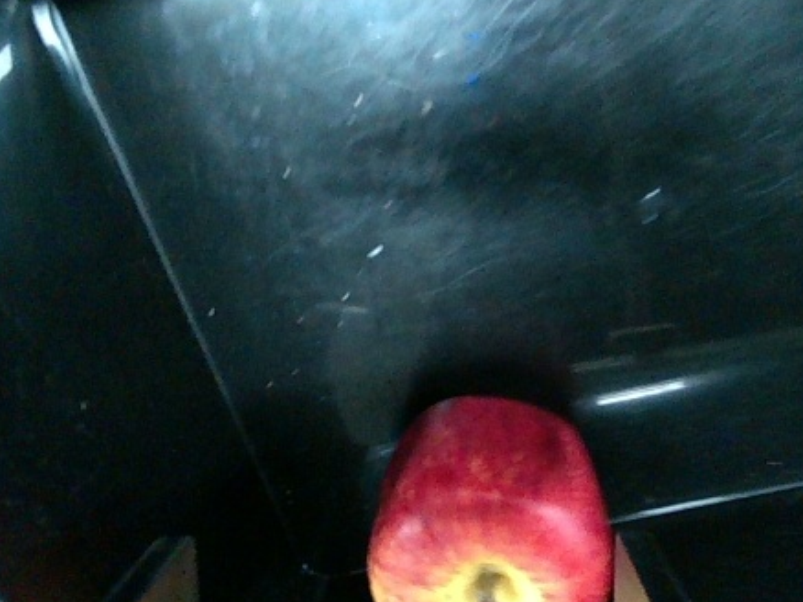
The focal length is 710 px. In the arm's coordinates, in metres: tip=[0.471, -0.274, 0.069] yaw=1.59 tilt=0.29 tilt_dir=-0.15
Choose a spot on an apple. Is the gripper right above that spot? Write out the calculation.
Apple: pixel (490, 536)
Where the gripper would land: (418, 497)
Gap right in the image ≈ 0.018 m
Gap up in the image ≈ -0.006 m
Image right, in the arm's axes = (cos(yaw), sin(yaw)) = (cos(1.59), sin(1.59)) = (-0.019, 1.000)
Image up, in the arm's axes = (-sin(yaw), cos(yaw)) = (-1.000, -0.019)
Move = gap right × image right + gap up × image up = 0.018 × (-0.019, 1.000) + (-0.006) × (-1.000, -0.019) = (0.006, 0.018) m
Goal = tip + move = (0.471, -0.274) + (0.006, 0.018) = (0.477, -0.256) m
Distance to move = √(0.006² + 0.018²) = 0.019 m
Lined up (within 0.02 m)? 0.019 < 0.02, so yes
